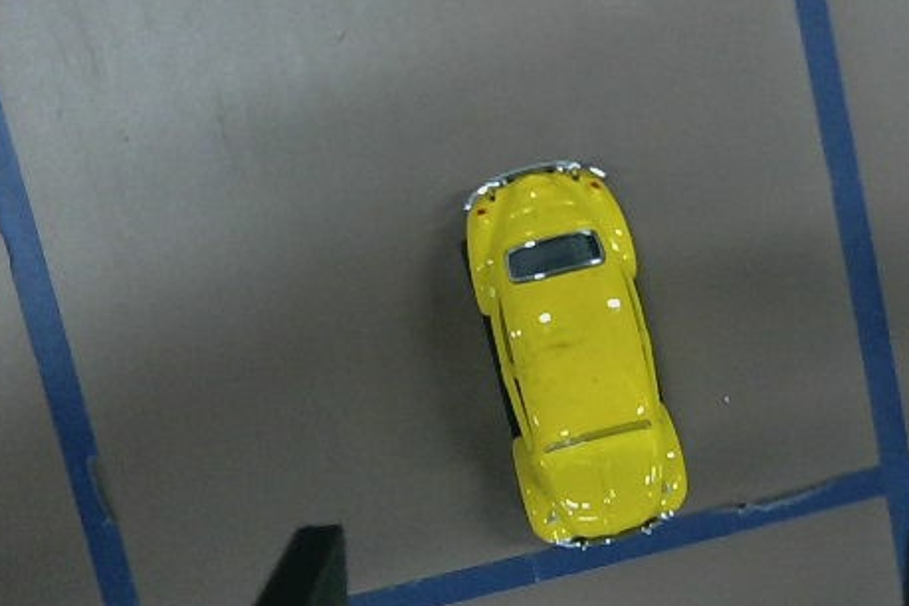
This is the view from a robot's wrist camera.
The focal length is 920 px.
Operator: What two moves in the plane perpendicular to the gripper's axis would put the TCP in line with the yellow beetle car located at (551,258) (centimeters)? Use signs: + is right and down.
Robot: [-1.1, -4.0]
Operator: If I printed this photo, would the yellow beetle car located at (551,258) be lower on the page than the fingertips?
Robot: no
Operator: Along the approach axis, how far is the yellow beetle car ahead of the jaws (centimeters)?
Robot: 8.0
